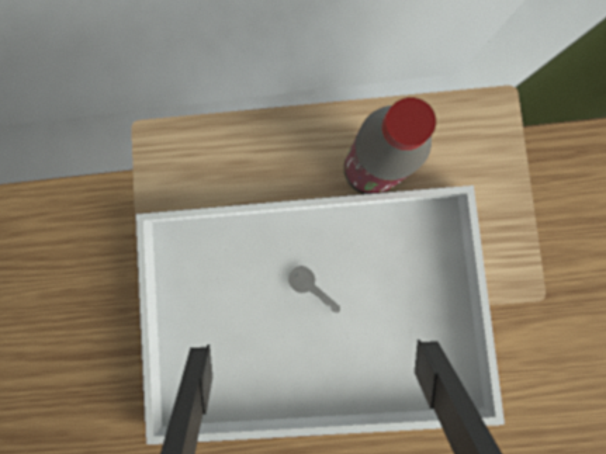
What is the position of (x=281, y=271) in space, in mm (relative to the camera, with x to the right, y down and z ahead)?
(-21, 41, 404)

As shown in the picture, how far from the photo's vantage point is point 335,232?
0.406 metres

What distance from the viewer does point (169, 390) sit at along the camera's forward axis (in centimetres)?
39.7

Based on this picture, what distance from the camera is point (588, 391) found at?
0.403 metres

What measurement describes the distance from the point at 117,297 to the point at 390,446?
0.931 feet

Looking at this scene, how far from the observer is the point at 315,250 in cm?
40.5

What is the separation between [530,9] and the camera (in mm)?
1251

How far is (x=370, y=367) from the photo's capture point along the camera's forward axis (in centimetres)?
40.0

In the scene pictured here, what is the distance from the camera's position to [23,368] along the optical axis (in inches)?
15.77

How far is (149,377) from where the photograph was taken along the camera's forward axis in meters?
0.375

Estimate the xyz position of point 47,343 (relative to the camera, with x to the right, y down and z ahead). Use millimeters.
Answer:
(-245, 111, 402)

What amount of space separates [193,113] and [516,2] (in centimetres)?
83.7
